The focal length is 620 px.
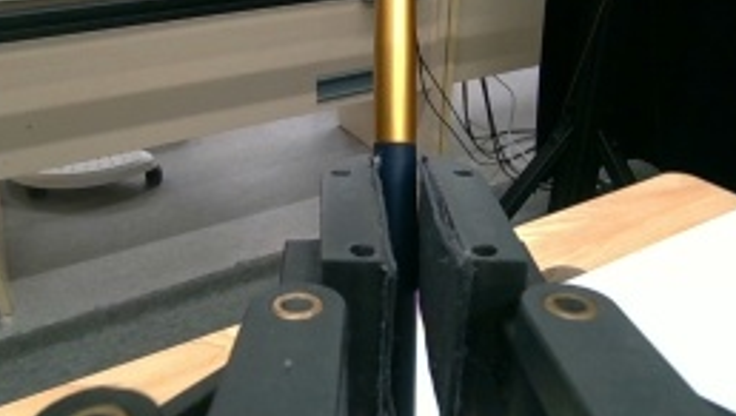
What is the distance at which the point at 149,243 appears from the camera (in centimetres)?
159.9

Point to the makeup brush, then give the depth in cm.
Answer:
[392,118], 9.5 cm

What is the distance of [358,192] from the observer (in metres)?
0.093

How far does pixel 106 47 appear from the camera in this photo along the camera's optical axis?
1213mm

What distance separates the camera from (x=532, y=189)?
1.564 metres

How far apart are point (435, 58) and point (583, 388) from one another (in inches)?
64.63

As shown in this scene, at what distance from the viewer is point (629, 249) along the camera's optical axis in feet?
1.774

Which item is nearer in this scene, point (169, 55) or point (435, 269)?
point (435, 269)

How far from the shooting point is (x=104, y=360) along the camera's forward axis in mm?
1247

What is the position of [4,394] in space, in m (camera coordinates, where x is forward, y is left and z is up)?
(1.165, 0.698, -0.358)

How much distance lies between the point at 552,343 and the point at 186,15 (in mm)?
980

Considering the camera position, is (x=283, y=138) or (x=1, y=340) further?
(x=283, y=138)

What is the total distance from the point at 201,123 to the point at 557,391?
55.98 inches

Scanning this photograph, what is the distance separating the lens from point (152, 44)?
1255 millimetres

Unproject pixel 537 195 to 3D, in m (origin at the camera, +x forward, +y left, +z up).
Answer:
(1.744, -0.468, 0.038)

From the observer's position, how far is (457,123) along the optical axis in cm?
182.5

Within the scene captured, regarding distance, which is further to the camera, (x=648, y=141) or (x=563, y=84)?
(x=648, y=141)

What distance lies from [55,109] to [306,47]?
0.569 metres
